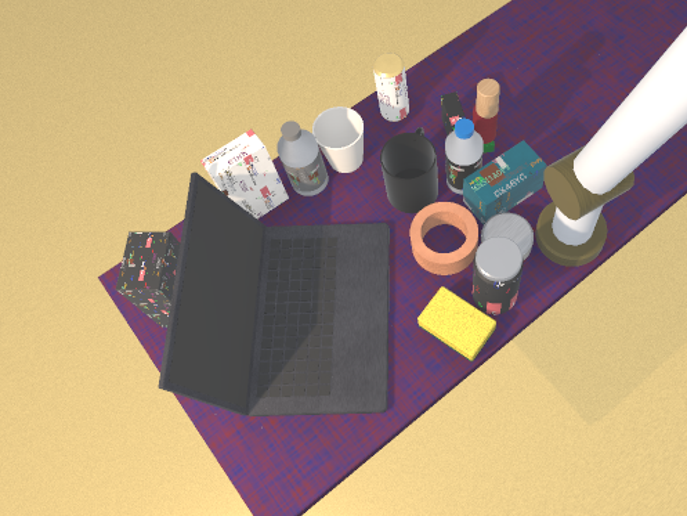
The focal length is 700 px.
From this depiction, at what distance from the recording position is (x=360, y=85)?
2408 millimetres

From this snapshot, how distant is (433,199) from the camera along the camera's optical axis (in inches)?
46.56

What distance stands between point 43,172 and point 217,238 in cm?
159.6

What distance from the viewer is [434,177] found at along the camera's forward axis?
1129 millimetres

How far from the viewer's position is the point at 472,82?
1285 millimetres

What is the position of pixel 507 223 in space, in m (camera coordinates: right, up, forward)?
(0.268, 0.056, 1.120)

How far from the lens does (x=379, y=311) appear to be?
3.667 feet

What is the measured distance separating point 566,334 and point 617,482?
16.29 inches

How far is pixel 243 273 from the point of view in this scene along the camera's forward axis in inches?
44.44

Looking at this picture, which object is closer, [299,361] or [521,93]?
[299,361]

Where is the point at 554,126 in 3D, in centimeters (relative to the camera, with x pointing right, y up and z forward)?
(38.0, 23.7, 122.0)

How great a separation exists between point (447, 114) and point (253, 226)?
37.5 cm

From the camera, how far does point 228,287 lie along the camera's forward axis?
108.7 cm

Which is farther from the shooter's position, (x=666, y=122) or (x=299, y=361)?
(x=299, y=361)

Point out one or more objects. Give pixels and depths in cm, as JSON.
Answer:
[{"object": "laptop", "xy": [277, 313], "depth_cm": 114.3}, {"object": "box", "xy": [149, 273], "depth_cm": 102.8}, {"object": "bottle", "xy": [302, 159], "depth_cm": 113.5}]

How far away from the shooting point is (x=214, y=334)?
3.410ft

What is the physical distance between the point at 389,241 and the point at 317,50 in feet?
4.966

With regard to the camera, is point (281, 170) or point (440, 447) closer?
point (281, 170)
